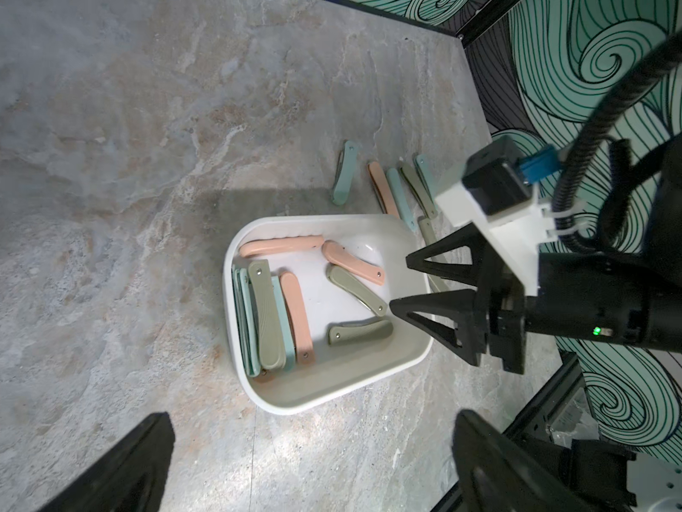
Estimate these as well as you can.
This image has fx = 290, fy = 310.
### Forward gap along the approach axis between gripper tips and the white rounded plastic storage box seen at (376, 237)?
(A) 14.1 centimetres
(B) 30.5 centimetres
B

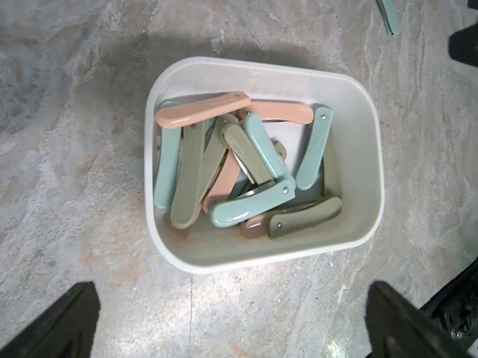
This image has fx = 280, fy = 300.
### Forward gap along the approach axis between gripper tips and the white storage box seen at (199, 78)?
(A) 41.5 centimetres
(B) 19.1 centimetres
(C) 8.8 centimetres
B

